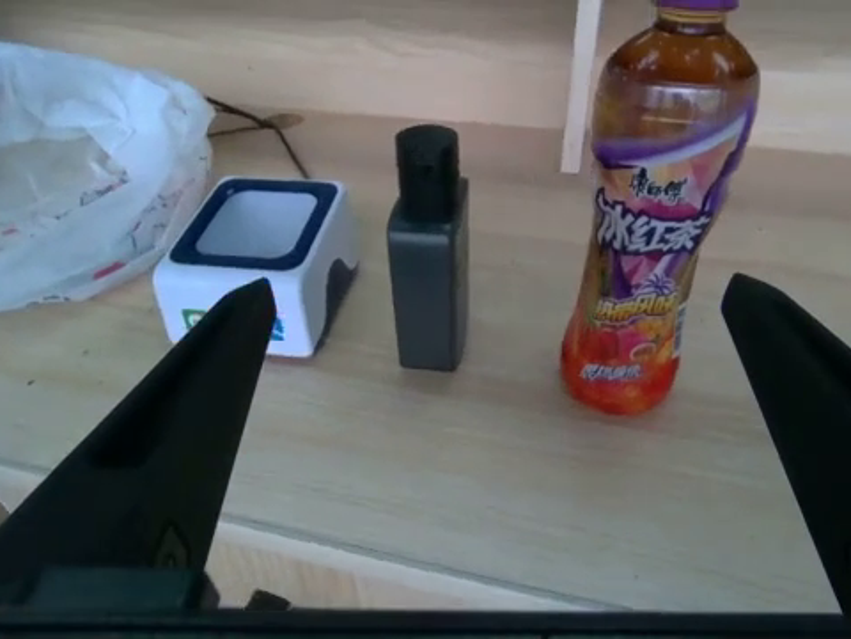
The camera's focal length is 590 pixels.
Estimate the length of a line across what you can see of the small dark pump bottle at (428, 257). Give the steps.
True span: about 13.8 cm
Edge pixels: (428, 125), (428, 370)
Span in pixels = 370 - 125 = 245 px
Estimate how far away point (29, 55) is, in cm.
52.4
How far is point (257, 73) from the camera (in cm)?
67.4
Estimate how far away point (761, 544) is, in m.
0.267
